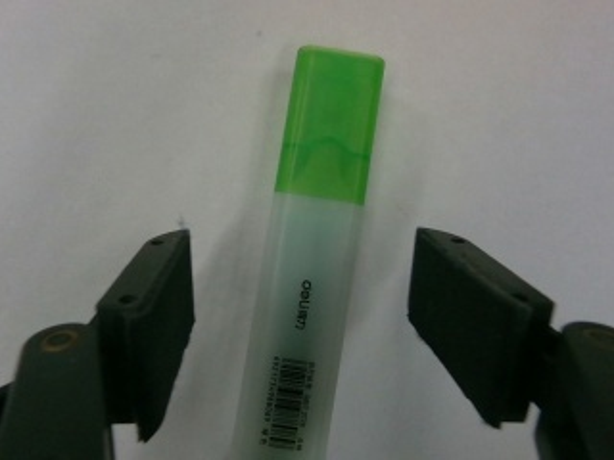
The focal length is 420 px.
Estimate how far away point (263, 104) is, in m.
0.125
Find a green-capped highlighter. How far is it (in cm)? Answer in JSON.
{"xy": [298, 326], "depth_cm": 10.8}
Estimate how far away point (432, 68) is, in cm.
12.5
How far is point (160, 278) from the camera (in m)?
0.074
